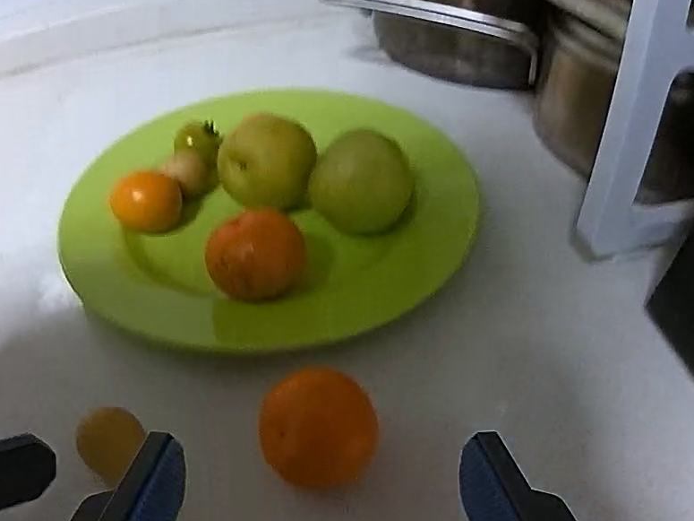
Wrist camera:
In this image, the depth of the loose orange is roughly 166 millimetres.
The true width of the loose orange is 39 millimetres.
